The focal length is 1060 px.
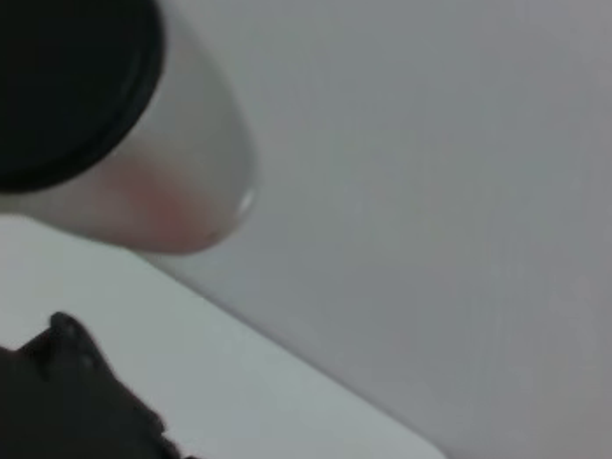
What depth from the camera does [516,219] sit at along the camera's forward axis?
48.2 cm

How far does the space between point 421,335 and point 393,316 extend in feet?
0.063

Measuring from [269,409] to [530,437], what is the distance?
148 mm

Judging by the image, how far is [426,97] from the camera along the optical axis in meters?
0.494

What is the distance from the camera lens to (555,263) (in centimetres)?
47.4

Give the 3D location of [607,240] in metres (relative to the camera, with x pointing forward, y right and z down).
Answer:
(0.451, 0.129, 0.005)

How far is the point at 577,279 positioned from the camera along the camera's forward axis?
469mm

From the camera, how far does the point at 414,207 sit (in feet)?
1.717

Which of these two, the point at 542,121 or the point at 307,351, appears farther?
the point at 307,351

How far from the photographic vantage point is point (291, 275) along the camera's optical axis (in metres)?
0.608

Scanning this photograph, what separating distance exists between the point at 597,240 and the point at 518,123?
0.202 feet

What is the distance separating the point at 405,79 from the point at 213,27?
0.135 meters

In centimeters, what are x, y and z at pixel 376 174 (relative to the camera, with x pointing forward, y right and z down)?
(53.4, 3.5, -2.8)

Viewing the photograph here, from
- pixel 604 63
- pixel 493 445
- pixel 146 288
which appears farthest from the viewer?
pixel 146 288

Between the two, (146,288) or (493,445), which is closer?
(493,445)

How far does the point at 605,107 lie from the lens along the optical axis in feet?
1.411

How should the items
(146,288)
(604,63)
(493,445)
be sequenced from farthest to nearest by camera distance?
(146,288) > (493,445) > (604,63)

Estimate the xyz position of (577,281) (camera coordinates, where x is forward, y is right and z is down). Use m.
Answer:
(0.469, 0.121, 0.023)

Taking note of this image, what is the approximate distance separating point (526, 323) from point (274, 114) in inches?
7.01

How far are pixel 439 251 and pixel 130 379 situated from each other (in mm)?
196

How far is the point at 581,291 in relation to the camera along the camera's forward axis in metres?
0.469

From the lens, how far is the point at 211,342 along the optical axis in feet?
2.086

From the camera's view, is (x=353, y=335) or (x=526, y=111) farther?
(x=353, y=335)
